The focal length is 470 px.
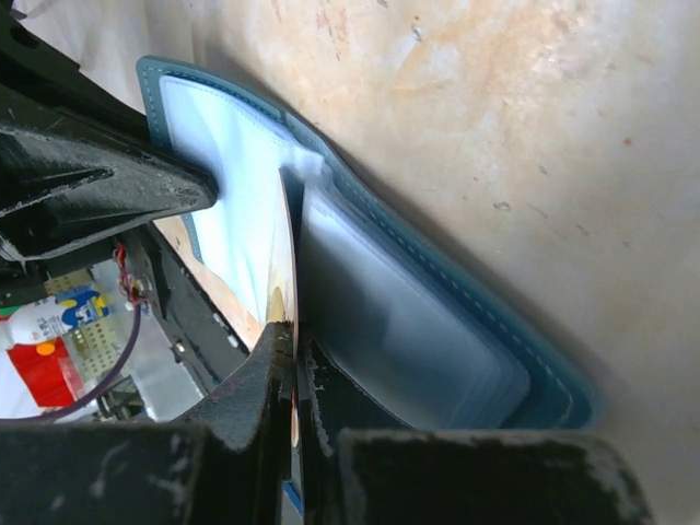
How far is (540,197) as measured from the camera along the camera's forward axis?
82 millimetres

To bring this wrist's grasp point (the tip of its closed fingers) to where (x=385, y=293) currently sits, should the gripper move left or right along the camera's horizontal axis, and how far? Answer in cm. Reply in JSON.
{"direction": "right", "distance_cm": 2.6}

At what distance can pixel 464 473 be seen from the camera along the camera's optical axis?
3.2cm

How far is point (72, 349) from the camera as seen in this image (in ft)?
2.497

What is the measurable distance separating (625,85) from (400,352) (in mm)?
71

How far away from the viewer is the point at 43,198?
0.517 feet

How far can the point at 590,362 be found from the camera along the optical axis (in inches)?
3.38

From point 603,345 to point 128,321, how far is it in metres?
0.607

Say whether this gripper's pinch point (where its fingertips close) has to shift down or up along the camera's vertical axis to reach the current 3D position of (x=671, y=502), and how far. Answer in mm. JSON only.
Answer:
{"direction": "down", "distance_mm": 19}

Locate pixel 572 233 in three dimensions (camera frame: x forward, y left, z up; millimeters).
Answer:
(79, -36, 5)

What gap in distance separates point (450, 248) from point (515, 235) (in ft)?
0.055

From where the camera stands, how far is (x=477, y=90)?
0.083m

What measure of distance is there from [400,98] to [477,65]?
0.019m

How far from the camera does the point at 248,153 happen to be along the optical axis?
14.2cm

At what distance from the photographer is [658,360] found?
7.6cm

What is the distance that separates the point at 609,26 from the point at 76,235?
0.180 metres

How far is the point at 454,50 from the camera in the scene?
8.4 cm

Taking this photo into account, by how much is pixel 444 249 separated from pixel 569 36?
0.152 ft

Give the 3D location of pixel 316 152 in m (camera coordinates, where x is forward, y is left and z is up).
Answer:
(0.122, 0.009, 0.028)

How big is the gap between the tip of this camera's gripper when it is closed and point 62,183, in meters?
0.097

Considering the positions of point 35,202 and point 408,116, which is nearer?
point 408,116

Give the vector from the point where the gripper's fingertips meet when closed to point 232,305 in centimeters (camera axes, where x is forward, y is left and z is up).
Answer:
(8.7, 4.2, 0.0)

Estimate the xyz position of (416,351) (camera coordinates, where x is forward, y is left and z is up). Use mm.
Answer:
(111, -15, -21)

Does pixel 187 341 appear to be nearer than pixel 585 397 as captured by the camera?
No

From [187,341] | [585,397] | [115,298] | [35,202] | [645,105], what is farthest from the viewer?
[115,298]

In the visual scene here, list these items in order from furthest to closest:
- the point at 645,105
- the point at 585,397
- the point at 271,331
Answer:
the point at 271,331 → the point at 585,397 → the point at 645,105

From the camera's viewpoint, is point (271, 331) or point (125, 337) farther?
point (125, 337)
